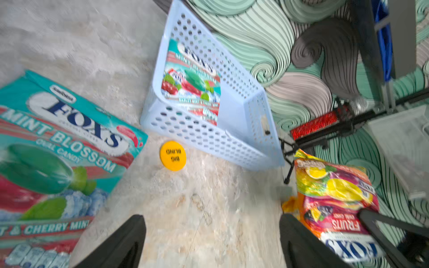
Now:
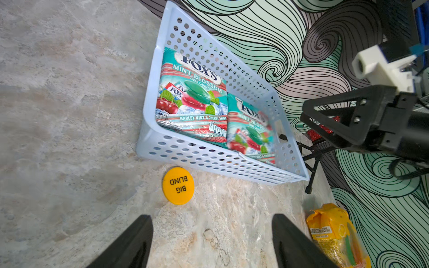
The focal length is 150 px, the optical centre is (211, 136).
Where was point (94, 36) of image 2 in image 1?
[107, 21]
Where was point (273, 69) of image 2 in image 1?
[264, 70]
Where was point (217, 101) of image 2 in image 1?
[211, 89]
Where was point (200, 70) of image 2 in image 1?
[199, 62]
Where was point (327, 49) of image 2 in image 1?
[311, 57]
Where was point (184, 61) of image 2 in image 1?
[185, 51]
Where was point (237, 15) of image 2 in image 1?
[235, 17]
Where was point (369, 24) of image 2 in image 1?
[347, 39]
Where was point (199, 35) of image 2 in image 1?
[199, 31]
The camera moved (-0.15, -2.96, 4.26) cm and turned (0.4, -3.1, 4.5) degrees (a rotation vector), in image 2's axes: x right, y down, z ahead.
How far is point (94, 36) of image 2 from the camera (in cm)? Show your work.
Same point in image 1: (107, 21)
Lens distortion: small, but non-square pixels can throw off triangulation
Depth by eye ≈ 23.6 cm
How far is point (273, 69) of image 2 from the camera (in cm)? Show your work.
Same point in image 1: (264, 70)
Lens distortion: small, but non-square pixels can throw off triangulation
Depth by eye ≈ 52.3 cm
